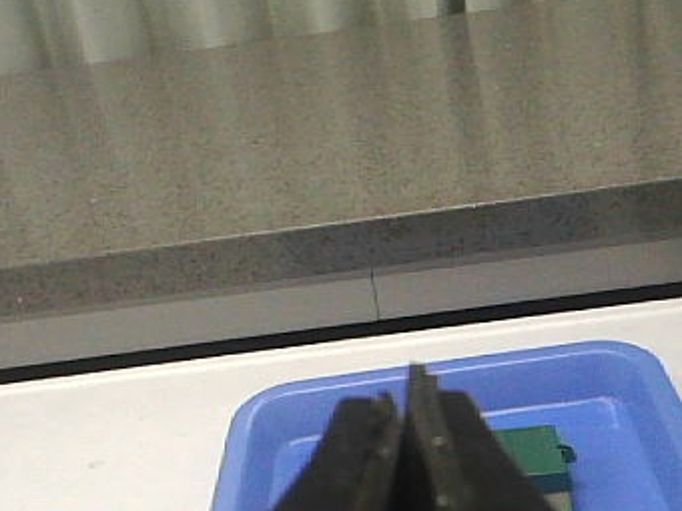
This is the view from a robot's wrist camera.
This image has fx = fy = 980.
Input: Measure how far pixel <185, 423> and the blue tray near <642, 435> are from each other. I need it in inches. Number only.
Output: 11.8
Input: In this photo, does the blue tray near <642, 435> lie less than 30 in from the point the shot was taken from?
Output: Yes
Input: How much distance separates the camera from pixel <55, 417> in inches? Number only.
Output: 27.9
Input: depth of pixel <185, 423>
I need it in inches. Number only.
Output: 26.5
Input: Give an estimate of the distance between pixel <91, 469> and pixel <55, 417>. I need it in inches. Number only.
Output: 3.2
